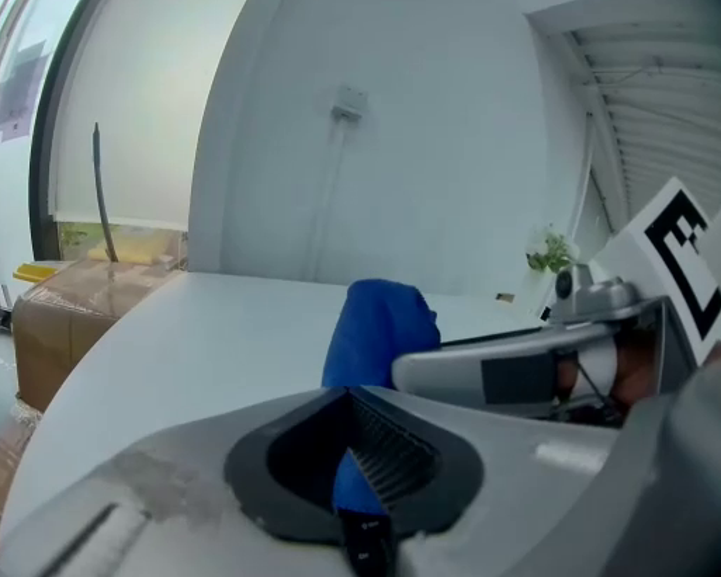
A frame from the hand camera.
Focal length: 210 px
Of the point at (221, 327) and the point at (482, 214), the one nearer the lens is the point at (221, 327).
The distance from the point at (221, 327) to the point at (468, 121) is 98 cm.
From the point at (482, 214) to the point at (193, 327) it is 103 cm.
